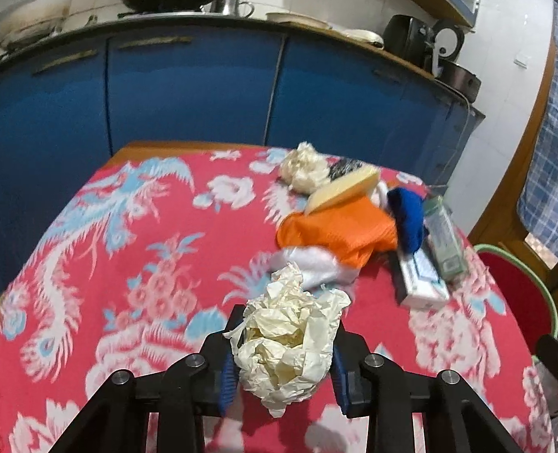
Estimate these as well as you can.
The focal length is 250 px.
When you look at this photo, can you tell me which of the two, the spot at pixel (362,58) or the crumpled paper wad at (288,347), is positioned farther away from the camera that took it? It would be the spot at pixel (362,58).
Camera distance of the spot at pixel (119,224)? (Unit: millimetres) It's about 232 mm away.
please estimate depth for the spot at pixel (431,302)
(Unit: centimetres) Close to 19.5 cm.
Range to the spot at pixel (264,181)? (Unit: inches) I'd estimate 13.1 in.
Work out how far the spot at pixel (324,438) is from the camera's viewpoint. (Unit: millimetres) Roughly 115 mm.
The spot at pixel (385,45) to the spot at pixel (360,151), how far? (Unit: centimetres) roughly 62.1 cm
